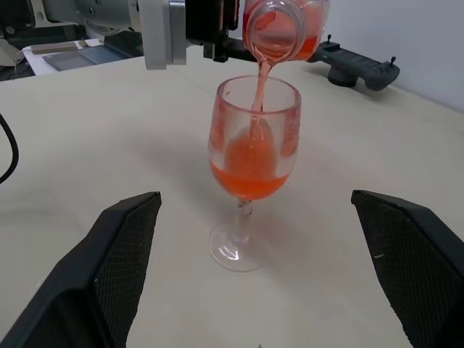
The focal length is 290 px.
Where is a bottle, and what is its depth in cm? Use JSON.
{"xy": [272, 41], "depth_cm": 19.1}
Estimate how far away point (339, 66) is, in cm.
60.0
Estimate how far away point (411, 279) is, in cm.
7.1
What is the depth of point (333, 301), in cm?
25.9
